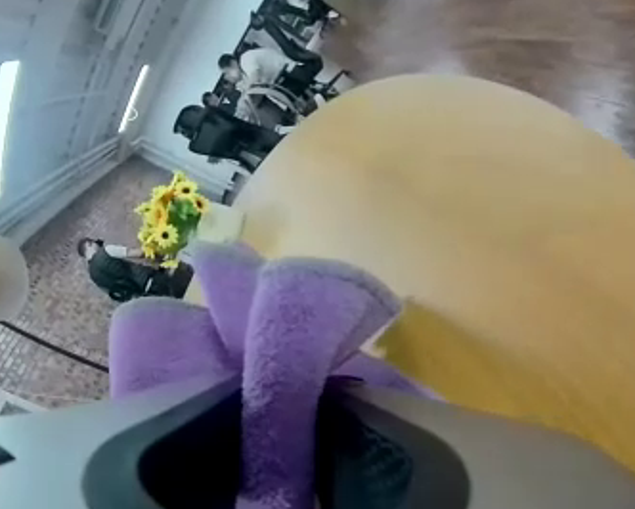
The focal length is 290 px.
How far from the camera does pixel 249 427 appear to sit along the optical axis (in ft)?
0.280

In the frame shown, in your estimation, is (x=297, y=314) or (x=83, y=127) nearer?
(x=297, y=314)

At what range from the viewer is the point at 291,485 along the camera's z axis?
0.282 ft

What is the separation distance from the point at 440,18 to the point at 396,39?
459 millimetres

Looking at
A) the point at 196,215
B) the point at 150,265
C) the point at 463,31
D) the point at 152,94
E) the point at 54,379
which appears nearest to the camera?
the point at 196,215

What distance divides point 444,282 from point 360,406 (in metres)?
0.084

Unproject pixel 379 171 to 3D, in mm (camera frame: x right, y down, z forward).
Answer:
(49, -64, 218)

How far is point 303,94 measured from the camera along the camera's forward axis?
2330 millimetres

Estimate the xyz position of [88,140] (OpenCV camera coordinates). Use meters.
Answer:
(-3.486, -1.722, 3.437)

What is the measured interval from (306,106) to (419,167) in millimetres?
2364

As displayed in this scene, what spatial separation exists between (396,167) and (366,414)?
0.170 metres

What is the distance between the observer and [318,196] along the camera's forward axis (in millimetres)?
287

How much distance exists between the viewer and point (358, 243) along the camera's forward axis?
0.675 ft

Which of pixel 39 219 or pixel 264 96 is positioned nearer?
pixel 264 96

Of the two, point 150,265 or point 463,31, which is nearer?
point 463,31

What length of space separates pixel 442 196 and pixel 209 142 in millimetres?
2033

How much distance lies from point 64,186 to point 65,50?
189.9 cm

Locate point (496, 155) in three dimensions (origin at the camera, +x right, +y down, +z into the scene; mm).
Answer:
(96, -50, 138)

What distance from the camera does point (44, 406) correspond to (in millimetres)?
1541

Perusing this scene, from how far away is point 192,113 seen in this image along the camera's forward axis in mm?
1669

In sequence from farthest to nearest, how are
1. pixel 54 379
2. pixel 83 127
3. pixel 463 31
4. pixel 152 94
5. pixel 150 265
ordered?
pixel 152 94
pixel 83 127
pixel 150 265
pixel 54 379
pixel 463 31

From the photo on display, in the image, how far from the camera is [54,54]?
1727 millimetres

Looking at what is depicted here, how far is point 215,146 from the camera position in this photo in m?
1.903
